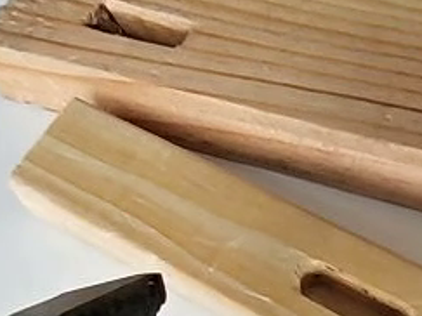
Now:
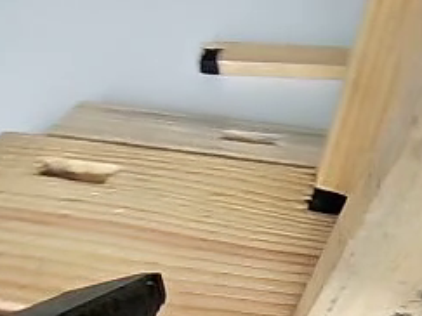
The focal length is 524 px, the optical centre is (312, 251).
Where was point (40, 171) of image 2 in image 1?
out of view
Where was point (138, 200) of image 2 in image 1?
out of view
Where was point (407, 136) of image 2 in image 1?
moved
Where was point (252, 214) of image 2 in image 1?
out of view
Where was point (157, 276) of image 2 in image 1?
on the gripper
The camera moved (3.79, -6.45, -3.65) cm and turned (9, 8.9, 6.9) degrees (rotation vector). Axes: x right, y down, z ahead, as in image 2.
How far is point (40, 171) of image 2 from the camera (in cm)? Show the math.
In image 1: out of view, so can't triangulate
Estimated depth ~ 25.8 cm
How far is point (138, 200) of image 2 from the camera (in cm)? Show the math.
In image 1: out of view, so can't triangulate
Estimated depth ~ 25.2 cm
